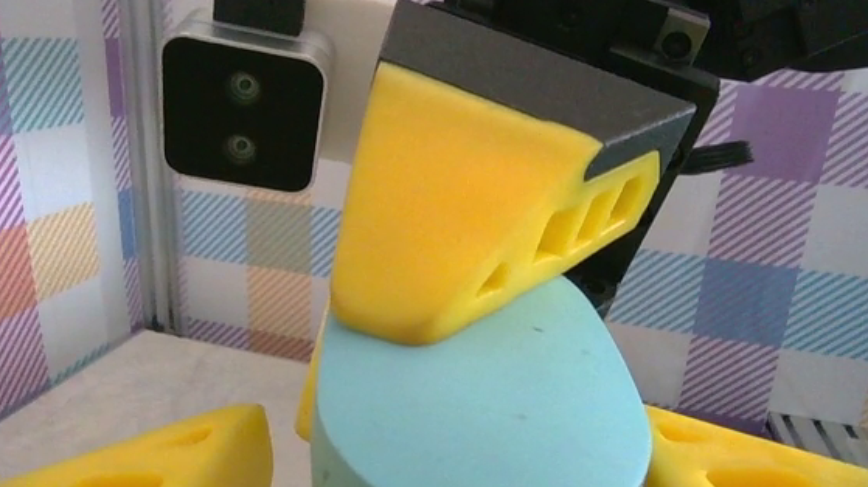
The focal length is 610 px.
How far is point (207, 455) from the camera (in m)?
0.070
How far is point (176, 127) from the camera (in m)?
0.160
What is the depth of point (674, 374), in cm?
66.1
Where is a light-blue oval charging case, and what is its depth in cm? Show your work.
Position in the image: (486, 452)
Endpoints: (314, 427), (648, 427)
Size in pixels = 648 − 314 = 334 px
True size ≈ 3.8 cm
Distance = focal length × true size ÷ size in pixels = 610 × 3.8 ÷ 334 = 6.9 cm
